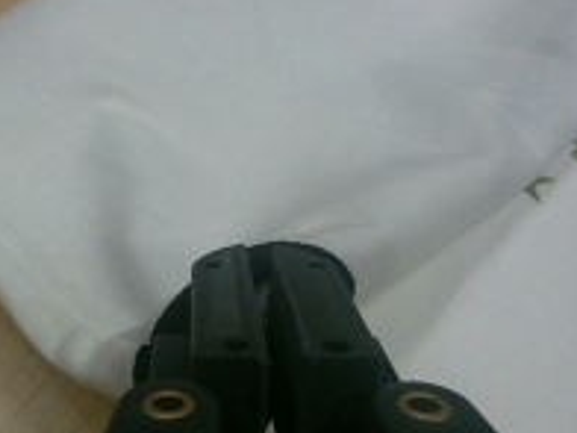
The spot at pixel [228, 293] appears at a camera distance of 91 mm.
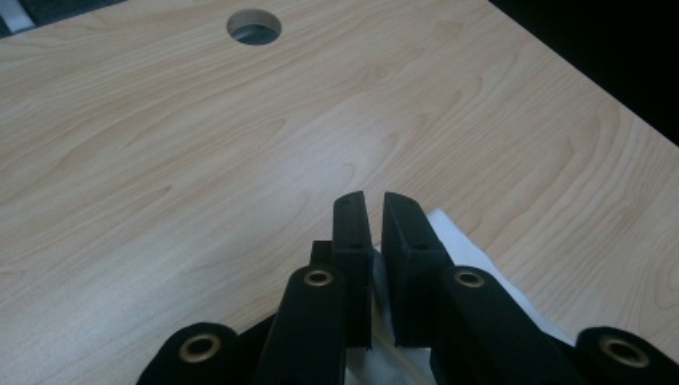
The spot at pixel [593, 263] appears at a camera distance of 258 mm.
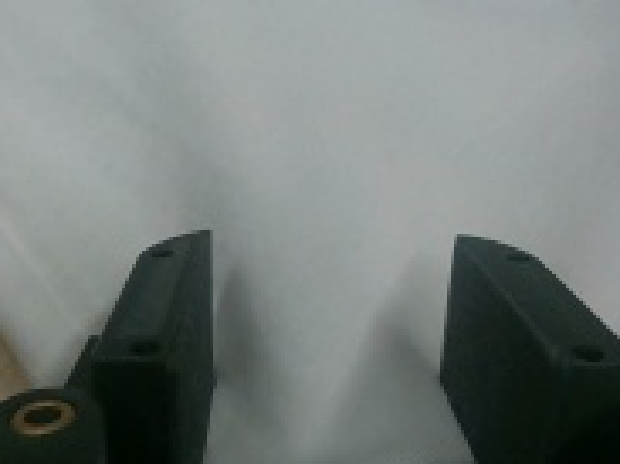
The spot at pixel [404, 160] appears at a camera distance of 125 mm.
